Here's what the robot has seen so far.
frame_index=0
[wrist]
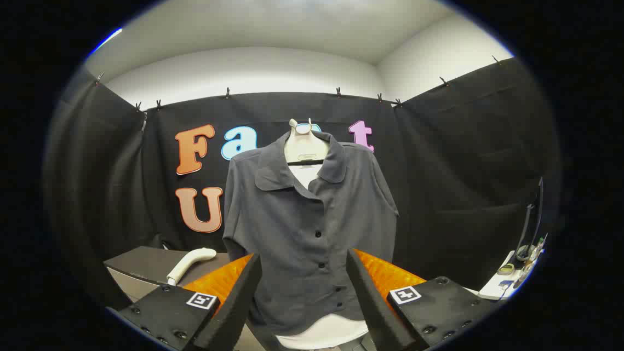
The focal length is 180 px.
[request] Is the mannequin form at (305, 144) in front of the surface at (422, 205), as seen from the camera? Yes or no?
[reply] yes
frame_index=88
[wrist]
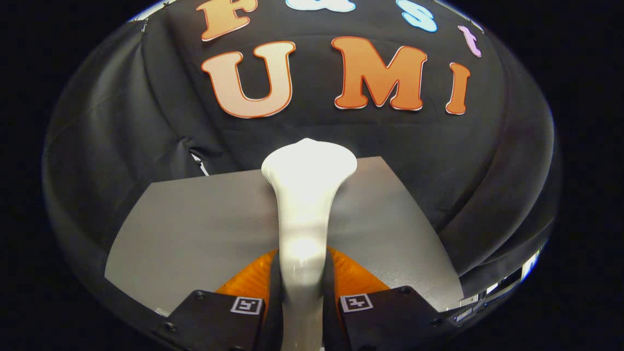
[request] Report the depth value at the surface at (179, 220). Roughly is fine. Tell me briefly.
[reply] I'd estimate 20 centimetres.
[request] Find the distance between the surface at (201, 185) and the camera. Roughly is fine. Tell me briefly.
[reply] Maybe 27 centimetres.
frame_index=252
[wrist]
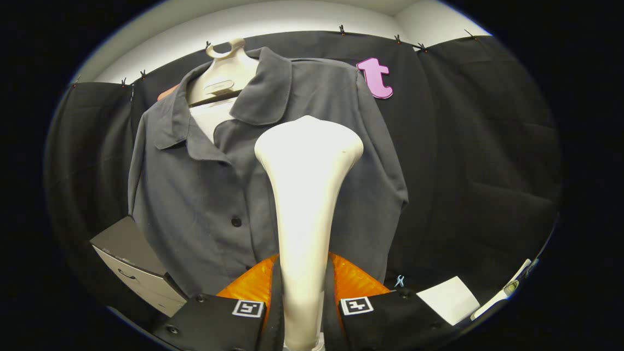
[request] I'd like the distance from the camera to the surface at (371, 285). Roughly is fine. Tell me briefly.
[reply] Somewhere near 8 centimetres.
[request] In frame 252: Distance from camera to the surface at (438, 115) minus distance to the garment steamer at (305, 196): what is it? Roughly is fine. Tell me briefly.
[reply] Close to 70 centimetres.
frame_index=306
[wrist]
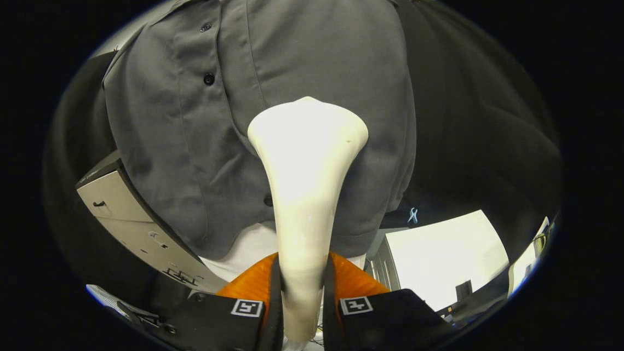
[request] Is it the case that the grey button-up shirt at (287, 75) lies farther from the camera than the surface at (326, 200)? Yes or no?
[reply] yes
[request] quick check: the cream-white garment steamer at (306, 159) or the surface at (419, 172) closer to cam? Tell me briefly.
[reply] The cream-white garment steamer at (306, 159) is nearer the lens.
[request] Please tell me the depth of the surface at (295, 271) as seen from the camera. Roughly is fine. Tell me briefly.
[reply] Maybe 11 centimetres.
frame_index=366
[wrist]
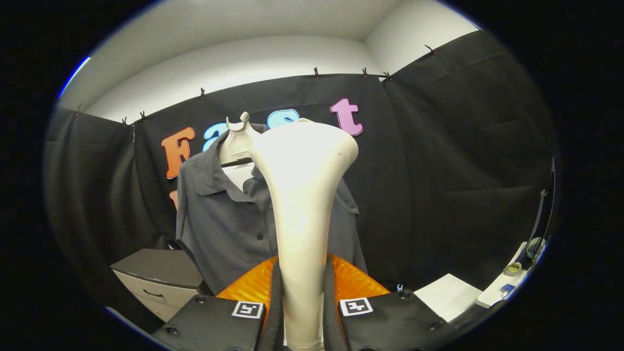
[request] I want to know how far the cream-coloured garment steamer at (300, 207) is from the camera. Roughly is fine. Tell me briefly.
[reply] About 12 centimetres from the camera.
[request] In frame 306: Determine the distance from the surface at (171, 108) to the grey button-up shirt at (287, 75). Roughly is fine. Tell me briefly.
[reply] That's roughly 16 centimetres.
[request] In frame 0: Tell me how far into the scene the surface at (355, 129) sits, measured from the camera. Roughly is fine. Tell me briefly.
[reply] 124 centimetres from the camera.
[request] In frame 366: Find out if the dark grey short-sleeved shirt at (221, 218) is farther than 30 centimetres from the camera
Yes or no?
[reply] yes
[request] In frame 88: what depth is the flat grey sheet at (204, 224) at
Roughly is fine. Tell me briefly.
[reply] Looks like 20 centimetres.
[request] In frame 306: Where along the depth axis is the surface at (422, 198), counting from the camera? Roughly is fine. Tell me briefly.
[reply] The depth is 108 centimetres.
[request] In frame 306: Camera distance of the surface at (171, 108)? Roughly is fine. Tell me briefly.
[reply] It's about 16 centimetres away.
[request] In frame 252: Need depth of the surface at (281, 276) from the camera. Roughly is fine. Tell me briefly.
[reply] 10 centimetres, roughly.
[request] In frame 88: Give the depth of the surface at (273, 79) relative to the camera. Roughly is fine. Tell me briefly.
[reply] 56 centimetres, roughly.
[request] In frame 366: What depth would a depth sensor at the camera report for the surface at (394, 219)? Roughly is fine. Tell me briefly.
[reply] That's 110 centimetres.
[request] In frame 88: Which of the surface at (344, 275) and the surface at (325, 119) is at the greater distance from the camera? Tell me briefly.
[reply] That's the surface at (325, 119).
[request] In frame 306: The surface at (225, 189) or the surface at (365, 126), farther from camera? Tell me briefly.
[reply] The surface at (225, 189), by depth.
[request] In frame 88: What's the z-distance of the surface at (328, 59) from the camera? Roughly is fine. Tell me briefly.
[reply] Depth: 50 centimetres.
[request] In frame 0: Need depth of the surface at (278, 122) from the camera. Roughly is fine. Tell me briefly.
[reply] It's 117 centimetres away.
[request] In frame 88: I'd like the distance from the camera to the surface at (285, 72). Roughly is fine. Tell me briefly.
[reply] 54 centimetres from the camera.
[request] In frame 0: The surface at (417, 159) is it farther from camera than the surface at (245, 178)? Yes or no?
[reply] yes
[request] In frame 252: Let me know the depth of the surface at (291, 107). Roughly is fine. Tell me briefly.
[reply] Looks like 22 centimetres.
